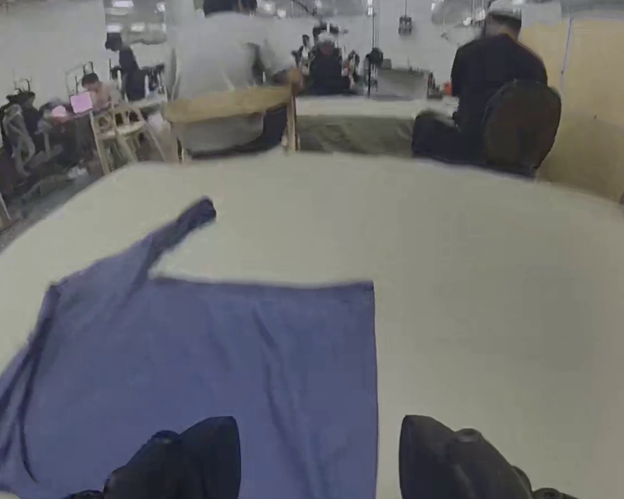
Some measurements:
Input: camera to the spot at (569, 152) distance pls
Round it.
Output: The camera is 157 cm from the spot at (569, 152).
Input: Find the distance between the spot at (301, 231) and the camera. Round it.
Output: Close to 60 cm.
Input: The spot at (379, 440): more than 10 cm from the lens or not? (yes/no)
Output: yes
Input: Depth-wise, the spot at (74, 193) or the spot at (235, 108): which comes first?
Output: It looks like the spot at (235, 108) is nearer.
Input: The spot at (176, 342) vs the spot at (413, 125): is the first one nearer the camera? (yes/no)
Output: yes
